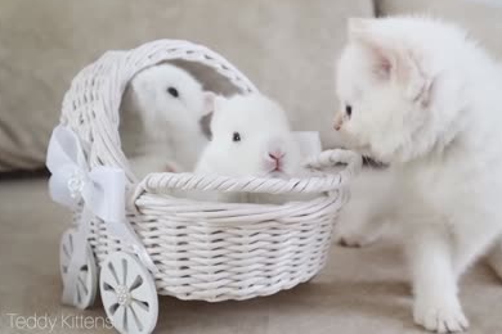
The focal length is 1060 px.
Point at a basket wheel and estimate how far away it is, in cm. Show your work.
Location: (84, 271)
Endpoints: (66, 230), (89, 306)
Size in the image = √((89 - 66)² + (306 - 230)²) = 79 px
Physical size ≈ 5.1 cm
Depth = focal length × physical size / size in the image = 1060 × 5.1 / 79 = 68.4 cm
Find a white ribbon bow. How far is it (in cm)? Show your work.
Location: (90, 194)
Endpoints: (55, 127), (155, 271)
Size in the image = √((155 - 55)² + (271 - 127)²) = 175 px
Physical size ≈ 10.8 cm
Depth = focal length × physical size / size in the image = 1060 × 10.8 / 175 = 65.4 cm
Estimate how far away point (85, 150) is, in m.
0.684
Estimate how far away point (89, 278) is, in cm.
67.5
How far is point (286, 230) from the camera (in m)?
0.655
